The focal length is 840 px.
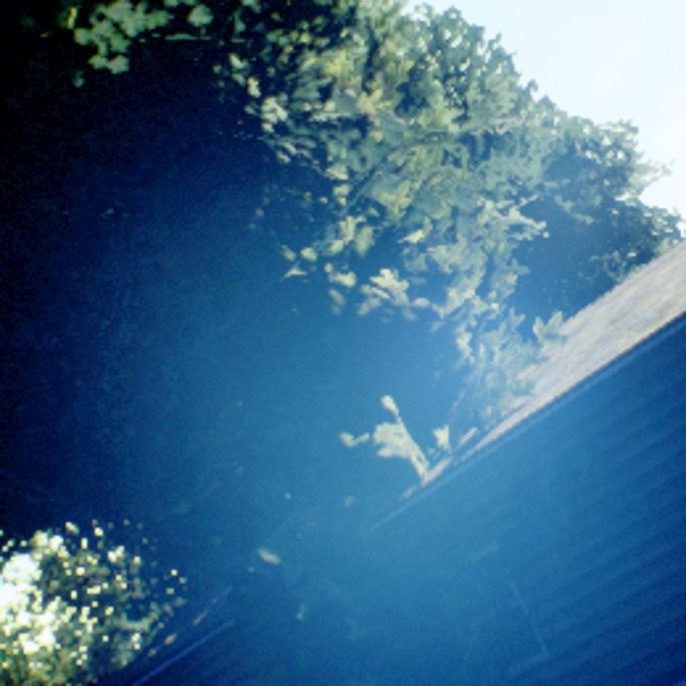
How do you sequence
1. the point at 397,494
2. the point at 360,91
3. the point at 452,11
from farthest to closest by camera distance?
the point at 452,11
the point at 360,91
the point at 397,494

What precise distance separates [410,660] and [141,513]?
431cm

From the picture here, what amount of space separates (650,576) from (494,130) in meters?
18.9

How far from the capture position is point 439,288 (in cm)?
1255

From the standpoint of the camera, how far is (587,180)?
85.1 ft

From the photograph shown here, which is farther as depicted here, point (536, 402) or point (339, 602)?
point (339, 602)

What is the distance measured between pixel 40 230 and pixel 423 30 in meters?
11.4

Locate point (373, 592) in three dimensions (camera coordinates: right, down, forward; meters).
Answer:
(0.49, 3.29, 11.91)

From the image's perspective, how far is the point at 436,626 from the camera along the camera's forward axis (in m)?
11.2

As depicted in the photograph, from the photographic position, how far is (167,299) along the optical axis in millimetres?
13335

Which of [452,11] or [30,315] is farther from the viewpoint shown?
[452,11]

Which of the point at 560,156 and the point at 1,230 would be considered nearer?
the point at 1,230

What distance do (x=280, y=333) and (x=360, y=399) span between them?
1505 millimetres

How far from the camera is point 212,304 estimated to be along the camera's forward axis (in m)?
13.4

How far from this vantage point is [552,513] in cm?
1070

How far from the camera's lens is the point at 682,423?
9676 millimetres

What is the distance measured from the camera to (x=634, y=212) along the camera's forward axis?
2633 centimetres

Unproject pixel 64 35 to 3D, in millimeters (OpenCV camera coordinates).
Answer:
(-3642, -4186, 12048)

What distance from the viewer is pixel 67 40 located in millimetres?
11259

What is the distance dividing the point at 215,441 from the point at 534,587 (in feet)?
19.3

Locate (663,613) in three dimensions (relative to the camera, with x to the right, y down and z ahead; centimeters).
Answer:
(386, 325, 997)

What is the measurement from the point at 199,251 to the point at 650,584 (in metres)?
8.67

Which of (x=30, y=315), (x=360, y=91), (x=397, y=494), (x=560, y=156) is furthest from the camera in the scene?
(x=560, y=156)
